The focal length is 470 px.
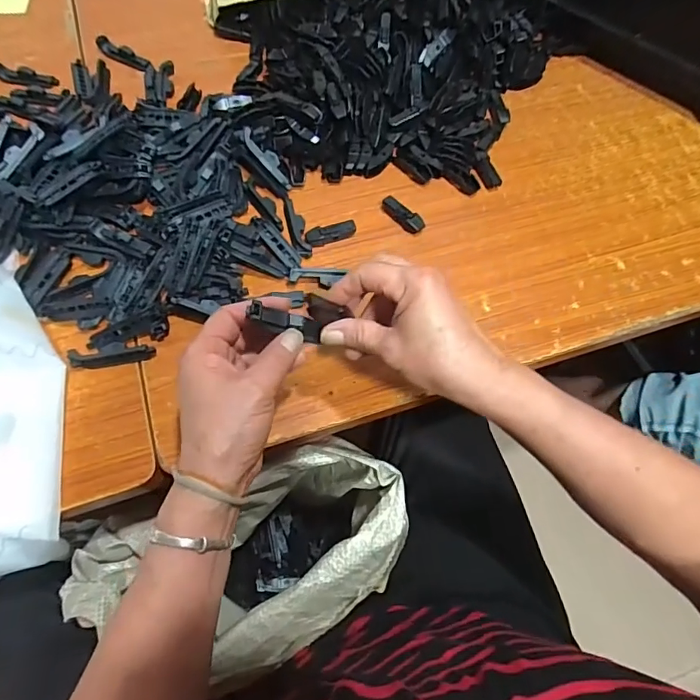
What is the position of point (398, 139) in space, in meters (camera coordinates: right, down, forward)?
(0.056, -0.241, 0.542)

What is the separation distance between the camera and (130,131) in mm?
514

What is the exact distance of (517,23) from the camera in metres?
0.63

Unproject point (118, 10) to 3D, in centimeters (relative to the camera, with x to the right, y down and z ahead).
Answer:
(-30.8, -45.3, 62.8)

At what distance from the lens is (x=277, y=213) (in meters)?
0.51

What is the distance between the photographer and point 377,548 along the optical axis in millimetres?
453

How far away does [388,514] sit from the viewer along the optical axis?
1.519 feet

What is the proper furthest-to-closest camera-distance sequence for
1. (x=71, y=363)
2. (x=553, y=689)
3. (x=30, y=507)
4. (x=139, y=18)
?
(x=139, y=18) → (x=71, y=363) → (x=30, y=507) → (x=553, y=689)

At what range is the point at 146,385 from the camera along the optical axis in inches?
16.91

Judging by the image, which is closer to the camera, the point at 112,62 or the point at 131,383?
the point at 131,383

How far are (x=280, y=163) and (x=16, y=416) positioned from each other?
1.169 feet

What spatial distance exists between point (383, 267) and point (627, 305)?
0.995 ft

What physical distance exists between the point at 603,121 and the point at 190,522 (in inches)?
25.05

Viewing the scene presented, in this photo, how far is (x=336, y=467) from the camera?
56.1 cm

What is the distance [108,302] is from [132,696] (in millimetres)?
308

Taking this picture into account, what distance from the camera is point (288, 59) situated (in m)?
0.58

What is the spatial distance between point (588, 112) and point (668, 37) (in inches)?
4.15

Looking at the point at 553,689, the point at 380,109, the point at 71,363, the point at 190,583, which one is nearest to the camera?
the point at 553,689

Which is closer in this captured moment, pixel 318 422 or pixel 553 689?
pixel 553 689

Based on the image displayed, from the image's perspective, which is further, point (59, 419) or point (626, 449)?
point (59, 419)

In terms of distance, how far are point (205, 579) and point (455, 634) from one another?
0.614 feet

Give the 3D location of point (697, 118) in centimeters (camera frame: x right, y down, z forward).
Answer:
(43.4, -29.0, 59.0)

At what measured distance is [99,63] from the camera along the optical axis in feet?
1.86
